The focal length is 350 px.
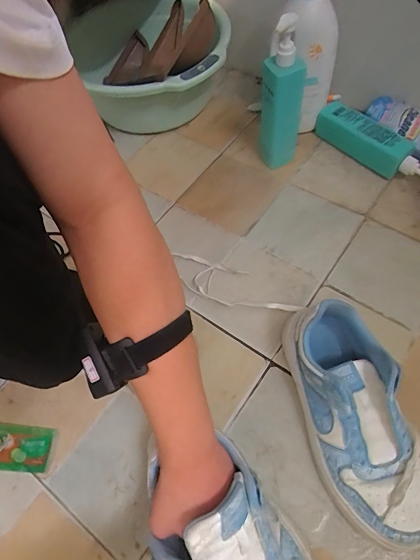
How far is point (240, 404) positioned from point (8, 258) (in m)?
0.330

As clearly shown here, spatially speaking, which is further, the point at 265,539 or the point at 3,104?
the point at 265,539

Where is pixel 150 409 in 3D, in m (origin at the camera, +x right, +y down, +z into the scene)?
(-0.053, 0.114, 0.303)

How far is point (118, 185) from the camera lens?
26.5cm

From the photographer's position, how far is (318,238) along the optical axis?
1.971 feet

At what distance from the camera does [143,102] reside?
0.768 m

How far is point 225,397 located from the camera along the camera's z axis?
1.567 feet

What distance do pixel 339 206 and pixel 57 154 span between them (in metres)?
0.539

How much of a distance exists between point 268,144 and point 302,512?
0.596m

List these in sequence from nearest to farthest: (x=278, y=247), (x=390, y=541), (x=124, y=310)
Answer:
(x=124, y=310), (x=390, y=541), (x=278, y=247)

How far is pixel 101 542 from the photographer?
40.1 centimetres

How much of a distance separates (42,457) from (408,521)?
0.437m

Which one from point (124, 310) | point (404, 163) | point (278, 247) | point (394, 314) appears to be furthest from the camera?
point (404, 163)

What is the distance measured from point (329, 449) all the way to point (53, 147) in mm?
401

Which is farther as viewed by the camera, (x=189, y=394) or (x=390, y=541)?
(x=390, y=541)

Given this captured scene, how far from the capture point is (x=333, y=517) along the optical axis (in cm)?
39.6

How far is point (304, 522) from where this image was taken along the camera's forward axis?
394 millimetres

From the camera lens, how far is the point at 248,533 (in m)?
0.310

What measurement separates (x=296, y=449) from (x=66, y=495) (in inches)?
11.67

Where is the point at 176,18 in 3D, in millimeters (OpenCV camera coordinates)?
(-71, -546, 755)

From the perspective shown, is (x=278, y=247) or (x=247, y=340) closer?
(x=247, y=340)

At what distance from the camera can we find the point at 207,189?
679 millimetres

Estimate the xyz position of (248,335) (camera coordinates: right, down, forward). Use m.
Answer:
(0.057, 0.083, 0.514)
